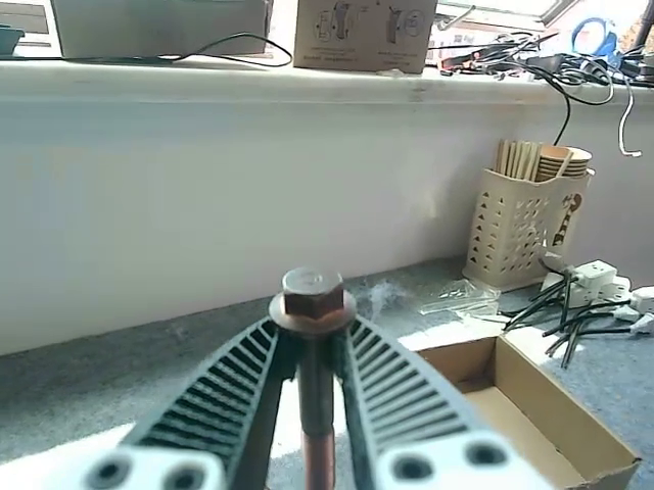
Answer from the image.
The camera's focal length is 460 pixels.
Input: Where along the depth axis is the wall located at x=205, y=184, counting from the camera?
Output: Approximately 483mm
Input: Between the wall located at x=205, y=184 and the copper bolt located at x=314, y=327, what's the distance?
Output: Approximately 399mm
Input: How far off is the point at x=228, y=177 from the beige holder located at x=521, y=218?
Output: Approximately 376mm
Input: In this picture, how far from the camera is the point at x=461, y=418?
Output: Approximately 86mm
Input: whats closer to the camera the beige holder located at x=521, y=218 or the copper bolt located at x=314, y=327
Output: The copper bolt
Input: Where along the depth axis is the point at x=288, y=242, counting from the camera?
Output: Approximately 560mm
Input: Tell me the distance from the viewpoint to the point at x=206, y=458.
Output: Approximately 77mm
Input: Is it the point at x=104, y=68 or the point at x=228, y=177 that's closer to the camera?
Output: The point at x=104, y=68
